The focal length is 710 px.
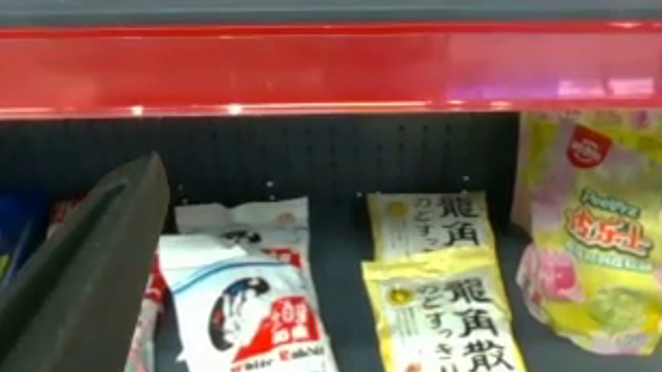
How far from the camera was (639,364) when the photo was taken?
632 mm

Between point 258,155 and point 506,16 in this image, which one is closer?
point 506,16

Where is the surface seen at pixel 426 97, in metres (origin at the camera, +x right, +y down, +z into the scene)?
(0.044, -0.039, 0.318)

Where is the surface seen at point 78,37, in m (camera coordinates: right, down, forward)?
(-0.108, -0.064, 0.318)

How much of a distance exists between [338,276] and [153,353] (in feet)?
0.62

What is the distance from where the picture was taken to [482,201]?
754mm

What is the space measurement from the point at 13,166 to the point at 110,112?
49.1cm

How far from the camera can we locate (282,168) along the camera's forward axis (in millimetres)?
761

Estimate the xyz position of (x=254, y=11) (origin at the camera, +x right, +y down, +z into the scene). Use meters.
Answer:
(-0.033, -0.076, 0.316)

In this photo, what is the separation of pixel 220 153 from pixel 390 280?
0.729 feet

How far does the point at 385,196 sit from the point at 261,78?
46.4 cm

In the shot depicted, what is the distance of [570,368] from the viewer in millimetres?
631

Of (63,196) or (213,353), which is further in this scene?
(63,196)

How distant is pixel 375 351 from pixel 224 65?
0.40 m

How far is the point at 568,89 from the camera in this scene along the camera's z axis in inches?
12.44

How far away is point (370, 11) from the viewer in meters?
0.31

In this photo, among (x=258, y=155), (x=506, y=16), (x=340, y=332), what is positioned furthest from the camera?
(x=258, y=155)

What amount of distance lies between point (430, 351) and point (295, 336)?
0.12m

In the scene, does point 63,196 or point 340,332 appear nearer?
point 340,332

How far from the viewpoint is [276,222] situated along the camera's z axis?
0.75 metres

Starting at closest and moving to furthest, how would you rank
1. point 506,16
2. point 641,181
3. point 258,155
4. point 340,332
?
point 506,16 < point 641,181 < point 340,332 < point 258,155

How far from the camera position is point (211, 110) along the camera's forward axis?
0.33 metres

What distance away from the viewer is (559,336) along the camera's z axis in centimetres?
65.7
